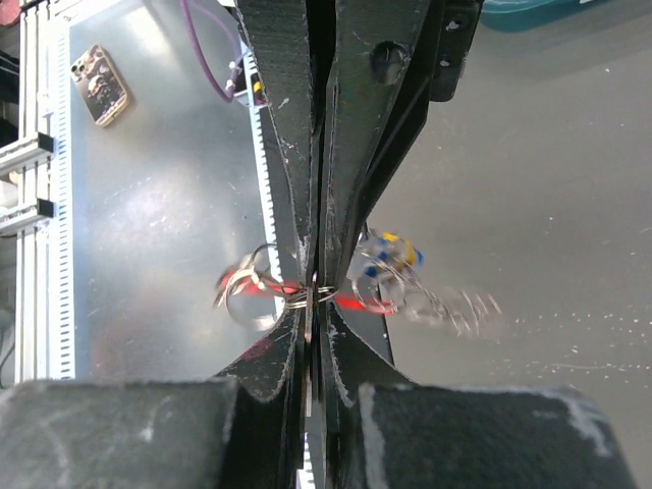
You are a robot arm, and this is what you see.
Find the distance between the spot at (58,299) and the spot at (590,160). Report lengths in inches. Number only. 29.4
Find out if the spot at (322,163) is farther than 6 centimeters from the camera Yes.
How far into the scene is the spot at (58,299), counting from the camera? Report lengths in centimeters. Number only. 62.2
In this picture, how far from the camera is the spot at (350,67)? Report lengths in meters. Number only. 0.095
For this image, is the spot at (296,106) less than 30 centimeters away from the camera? Yes.
